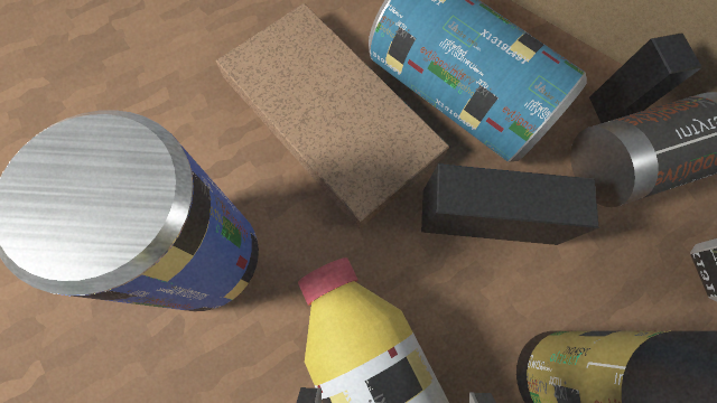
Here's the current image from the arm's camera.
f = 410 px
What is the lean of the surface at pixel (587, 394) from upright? 0°
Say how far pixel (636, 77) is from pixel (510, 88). 0.09 m
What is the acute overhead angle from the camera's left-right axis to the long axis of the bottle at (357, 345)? 63°
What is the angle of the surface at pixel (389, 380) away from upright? 79°
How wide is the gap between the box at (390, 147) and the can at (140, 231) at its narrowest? 0.05 m
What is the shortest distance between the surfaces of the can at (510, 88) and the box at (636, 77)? 0.03 m
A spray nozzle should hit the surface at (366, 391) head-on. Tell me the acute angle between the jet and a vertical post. 12°
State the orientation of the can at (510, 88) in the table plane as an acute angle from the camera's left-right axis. 41°
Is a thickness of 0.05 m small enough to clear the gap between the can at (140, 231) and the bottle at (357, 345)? No
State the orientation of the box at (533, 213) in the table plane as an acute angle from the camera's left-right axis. 5°
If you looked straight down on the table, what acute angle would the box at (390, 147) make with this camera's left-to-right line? 49°
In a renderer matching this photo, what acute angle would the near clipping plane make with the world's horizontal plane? 18°
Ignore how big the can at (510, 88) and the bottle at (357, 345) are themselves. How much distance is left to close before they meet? 0.11 m
